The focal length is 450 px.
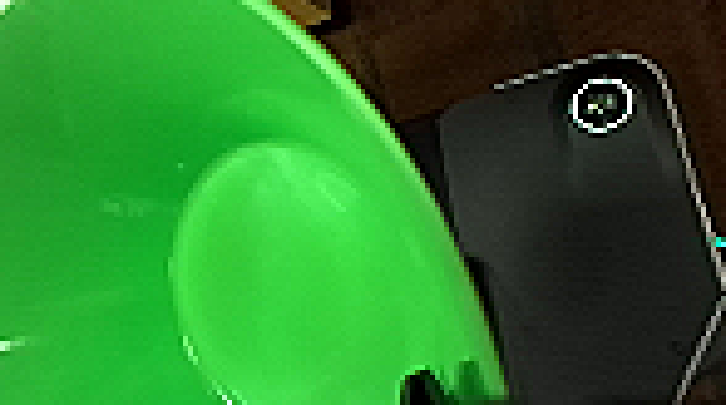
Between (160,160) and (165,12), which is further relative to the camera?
(160,160)

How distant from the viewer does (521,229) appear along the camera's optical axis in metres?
0.47

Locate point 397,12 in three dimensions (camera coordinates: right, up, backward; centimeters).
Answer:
(6.7, 36.8, -85.1)

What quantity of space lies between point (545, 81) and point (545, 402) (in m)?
0.33

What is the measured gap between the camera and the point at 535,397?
446mm

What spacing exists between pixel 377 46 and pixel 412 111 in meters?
0.15

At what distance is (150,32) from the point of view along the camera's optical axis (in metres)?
0.13

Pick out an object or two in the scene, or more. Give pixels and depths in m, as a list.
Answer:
- lime green bowl (140,209): 0.176 m

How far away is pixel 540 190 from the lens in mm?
460

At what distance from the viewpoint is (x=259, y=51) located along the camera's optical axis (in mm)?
119

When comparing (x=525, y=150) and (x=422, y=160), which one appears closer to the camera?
(x=525, y=150)

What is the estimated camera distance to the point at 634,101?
1.359ft

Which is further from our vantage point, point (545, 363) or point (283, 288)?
point (545, 363)

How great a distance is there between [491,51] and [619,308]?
50.7 cm

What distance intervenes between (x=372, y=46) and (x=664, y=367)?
2.348 feet

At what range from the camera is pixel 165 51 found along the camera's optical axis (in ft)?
0.45

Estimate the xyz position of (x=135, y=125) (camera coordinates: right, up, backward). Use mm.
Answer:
(-81, 27, -160)

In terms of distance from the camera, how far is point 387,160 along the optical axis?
10.0 centimetres
